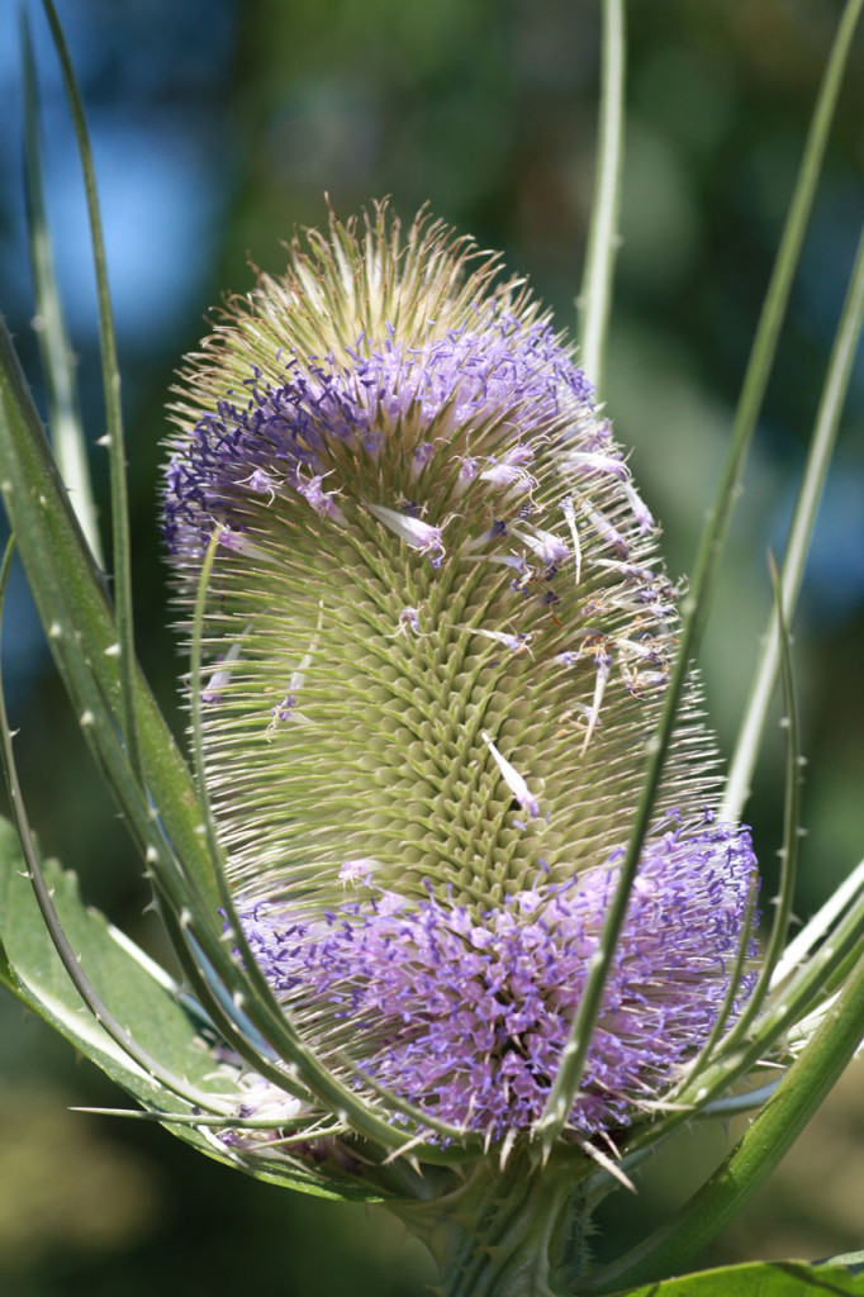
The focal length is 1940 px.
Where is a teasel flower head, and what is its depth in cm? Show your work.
Pixel: (444, 693)
Endpoints: (333, 219), (568, 1134)
Apparent span = √((568 - 333)² + (1134 - 219)²) = 945 px
Physical span ≈ 7.3 cm
Distance = focal length × physical span / apparent span = 1940 × 7.3 / 945 = 15.0 cm
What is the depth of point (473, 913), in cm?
14.2
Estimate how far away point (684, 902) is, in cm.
14.3
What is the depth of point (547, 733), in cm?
15.0
